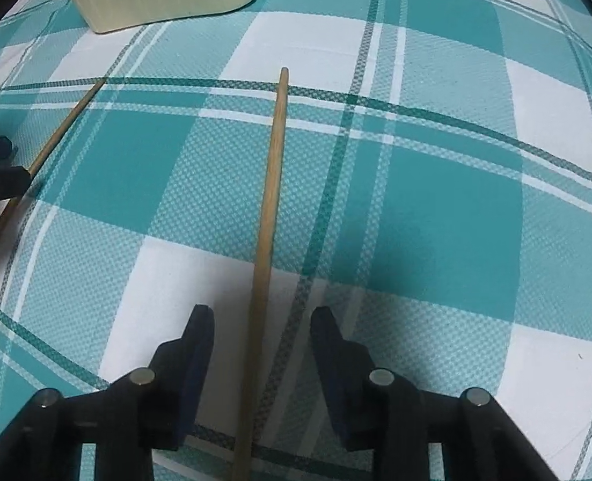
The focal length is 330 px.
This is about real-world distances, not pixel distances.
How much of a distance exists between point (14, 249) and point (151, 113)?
12.3 cm

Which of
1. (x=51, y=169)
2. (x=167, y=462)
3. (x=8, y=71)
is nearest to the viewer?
(x=167, y=462)

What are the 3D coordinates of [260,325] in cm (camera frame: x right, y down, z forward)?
(-1.4, 3.5, 13.2)

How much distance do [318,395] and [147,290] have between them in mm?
88

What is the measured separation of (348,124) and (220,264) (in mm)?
93

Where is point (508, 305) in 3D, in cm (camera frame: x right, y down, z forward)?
(9.6, 3.0, 12.5)

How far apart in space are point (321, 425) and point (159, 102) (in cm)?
18.9

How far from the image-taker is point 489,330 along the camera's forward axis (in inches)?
4.83

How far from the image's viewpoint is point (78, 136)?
6.70 inches

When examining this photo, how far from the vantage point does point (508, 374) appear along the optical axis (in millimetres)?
116

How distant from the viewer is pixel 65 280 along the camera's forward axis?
0.142 metres

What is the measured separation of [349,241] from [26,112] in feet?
0.877

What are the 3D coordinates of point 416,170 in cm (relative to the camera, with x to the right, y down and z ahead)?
(5.7, -3.2, 14.7)

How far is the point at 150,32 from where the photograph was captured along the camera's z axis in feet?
0.642

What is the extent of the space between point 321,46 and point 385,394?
7.26 inches

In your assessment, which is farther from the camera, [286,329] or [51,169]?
[51,169]

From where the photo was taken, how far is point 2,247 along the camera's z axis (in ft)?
0.494

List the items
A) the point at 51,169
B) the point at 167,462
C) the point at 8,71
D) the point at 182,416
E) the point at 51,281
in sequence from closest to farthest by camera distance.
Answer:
1. the point at 182,416
2. the point at 167,462
3. the point at 51,281
4. the point at 51,169
5. the point at 8,71

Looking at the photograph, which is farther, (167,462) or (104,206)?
(104,206)

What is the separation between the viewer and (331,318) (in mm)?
108

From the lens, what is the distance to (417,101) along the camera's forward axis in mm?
158

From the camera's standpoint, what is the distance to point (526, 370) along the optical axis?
11.5 cm

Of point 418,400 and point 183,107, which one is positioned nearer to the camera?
point 418,400
